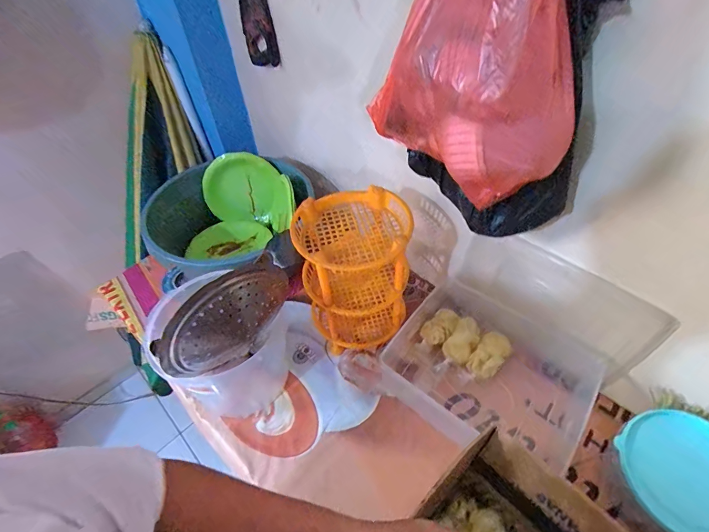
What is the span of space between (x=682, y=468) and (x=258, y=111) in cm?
130.2

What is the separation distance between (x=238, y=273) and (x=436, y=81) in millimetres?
352

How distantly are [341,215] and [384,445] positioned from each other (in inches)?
18.39

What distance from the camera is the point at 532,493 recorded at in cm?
53.3

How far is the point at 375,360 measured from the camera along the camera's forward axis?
2.723 ft

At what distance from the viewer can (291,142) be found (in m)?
1.26

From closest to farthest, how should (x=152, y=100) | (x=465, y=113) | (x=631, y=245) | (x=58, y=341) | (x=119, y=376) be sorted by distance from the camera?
(x=465, y=113), (x=631, y=245), (x=152, y=100), (x=58, y=341), (x=119, y=376)

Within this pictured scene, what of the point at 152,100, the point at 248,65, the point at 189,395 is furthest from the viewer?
the point at 152,100

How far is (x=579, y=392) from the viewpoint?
75.1cm

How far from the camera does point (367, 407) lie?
0.77 m

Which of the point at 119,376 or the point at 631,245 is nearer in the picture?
the point at 631,245

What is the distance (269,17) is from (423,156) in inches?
21.36

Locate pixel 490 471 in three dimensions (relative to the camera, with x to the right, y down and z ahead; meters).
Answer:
(0.223, 0.336, 0.583)

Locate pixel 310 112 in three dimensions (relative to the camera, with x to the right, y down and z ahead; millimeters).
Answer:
(-143, -496, 1157)

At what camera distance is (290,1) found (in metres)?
0.77

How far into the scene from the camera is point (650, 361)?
2.145ft

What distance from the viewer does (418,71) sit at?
43.6cm

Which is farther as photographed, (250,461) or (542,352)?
(542,352)

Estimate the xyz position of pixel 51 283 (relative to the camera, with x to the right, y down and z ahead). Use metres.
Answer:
(-1.049, 0.060, 1.237)

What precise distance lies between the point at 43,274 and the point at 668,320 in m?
1.70

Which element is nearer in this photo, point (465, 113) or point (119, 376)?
point (465, 113)

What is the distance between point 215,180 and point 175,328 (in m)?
0.65

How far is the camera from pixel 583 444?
2.292 ft
